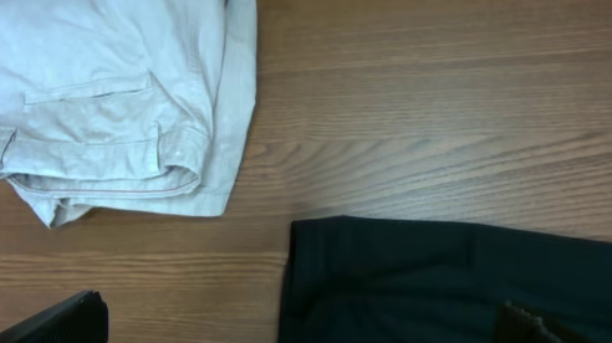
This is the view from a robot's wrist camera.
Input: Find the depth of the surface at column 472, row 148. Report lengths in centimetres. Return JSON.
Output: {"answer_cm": 45.3}
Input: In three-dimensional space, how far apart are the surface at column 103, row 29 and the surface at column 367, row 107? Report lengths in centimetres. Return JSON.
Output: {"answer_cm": 29.2}
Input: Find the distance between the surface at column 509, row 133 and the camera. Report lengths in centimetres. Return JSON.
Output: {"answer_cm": 45.3}
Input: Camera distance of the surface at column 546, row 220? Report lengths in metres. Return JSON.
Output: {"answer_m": 0.434}
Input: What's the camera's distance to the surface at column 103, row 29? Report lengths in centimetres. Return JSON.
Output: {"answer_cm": 40.2}
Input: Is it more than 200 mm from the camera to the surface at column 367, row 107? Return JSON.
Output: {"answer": true}
